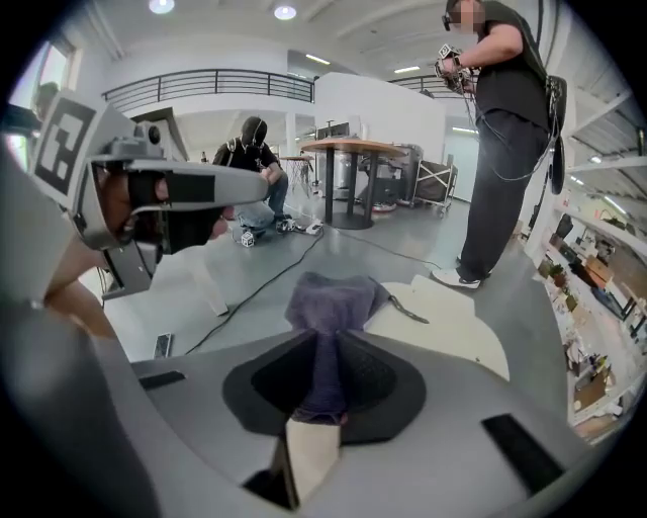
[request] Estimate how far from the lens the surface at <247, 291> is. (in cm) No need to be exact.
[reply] 71 cm
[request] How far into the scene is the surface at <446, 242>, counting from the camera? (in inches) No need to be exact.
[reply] 50 in
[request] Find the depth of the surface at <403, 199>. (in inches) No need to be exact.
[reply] 92 in
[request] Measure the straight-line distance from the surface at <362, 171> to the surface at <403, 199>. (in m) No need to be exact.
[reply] 0.98 m
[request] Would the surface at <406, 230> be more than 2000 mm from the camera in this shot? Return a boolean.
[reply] false
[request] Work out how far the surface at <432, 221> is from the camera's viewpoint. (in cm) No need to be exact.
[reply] 179 cm
